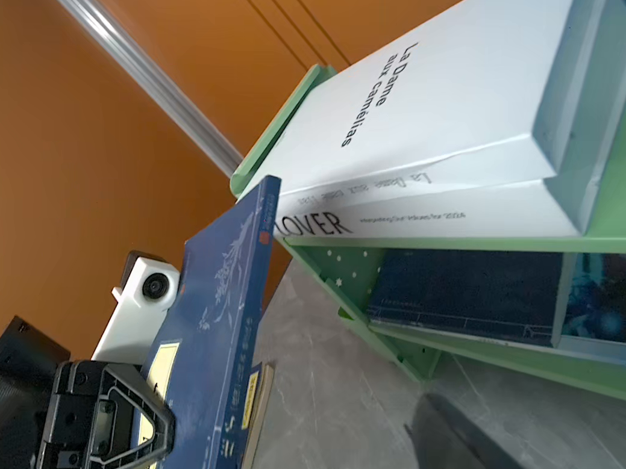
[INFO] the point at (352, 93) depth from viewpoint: 0.373 meters
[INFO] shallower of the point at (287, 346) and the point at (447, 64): The point at (447, 64)
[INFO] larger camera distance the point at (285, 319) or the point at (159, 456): The point at (285, 319)
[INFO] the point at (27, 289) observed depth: 0.665 meters
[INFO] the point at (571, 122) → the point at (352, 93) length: 0.184 meters
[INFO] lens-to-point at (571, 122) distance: 0.226 meters
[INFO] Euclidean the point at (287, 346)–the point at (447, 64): 0.617 meters
